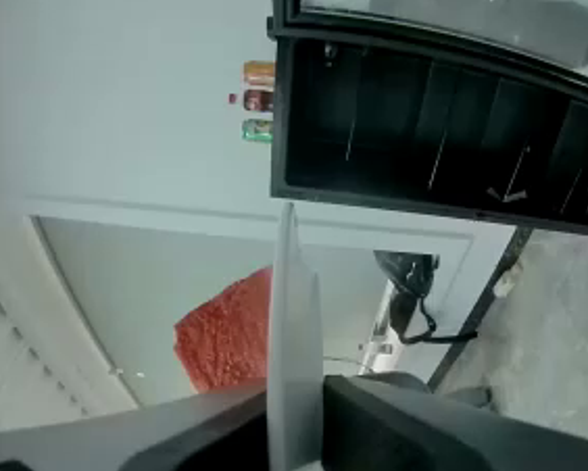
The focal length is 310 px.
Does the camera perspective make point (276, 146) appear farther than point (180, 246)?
No

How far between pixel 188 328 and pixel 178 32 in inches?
38.41

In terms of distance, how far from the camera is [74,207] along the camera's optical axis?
130.9 cm

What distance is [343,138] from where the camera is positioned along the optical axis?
0.94 meters

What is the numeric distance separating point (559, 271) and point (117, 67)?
175.5 cm

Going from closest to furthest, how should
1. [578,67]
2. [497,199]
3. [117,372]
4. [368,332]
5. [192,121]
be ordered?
[578,67]
[497,199]
[192,121]
[368,332]
[117,372]

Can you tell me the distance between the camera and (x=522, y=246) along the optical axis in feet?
3.96

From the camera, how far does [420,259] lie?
4.237 ft

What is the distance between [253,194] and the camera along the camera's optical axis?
1178 mm

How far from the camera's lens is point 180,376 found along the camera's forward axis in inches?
90.37

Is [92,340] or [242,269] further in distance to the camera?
[92,340]

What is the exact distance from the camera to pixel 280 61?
0.58 metres

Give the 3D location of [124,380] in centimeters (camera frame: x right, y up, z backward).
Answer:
(-152.5, -128.7, -253.2)

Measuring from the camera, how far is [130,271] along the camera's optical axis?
169.4cm

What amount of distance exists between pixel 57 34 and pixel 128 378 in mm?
2593

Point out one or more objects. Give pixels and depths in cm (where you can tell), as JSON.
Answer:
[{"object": "plate", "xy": [288, 401]}, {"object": "slice", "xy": [226, 330], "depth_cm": 14.7}, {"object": "fridge", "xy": [457, 130], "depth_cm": 87.6}]

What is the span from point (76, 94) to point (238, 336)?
1258 millimetres

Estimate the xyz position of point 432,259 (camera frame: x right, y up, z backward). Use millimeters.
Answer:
(601, -108, -1288)
